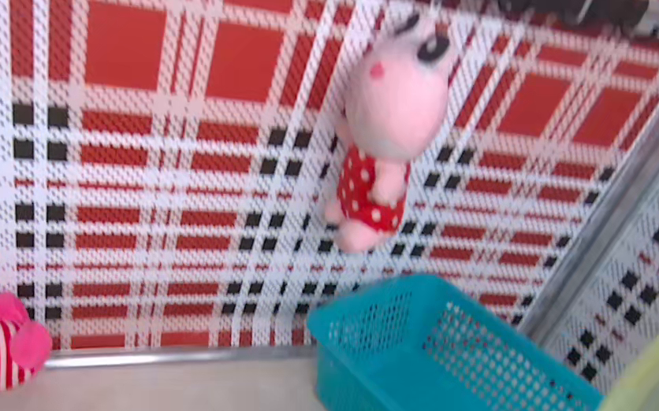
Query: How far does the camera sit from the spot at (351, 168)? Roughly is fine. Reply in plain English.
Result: It's 56cm away.
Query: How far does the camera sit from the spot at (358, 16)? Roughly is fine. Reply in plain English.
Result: It's 55cm away.
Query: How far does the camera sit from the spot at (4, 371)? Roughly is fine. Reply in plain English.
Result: It's 46cm away.
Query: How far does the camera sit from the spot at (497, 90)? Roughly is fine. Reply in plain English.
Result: It's 67cm away.
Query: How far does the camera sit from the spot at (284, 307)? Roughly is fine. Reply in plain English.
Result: It's 74cm away.
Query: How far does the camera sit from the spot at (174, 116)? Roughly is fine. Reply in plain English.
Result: It's 52cm away.
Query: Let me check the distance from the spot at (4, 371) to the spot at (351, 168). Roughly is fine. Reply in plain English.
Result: The distance is about 40cm.
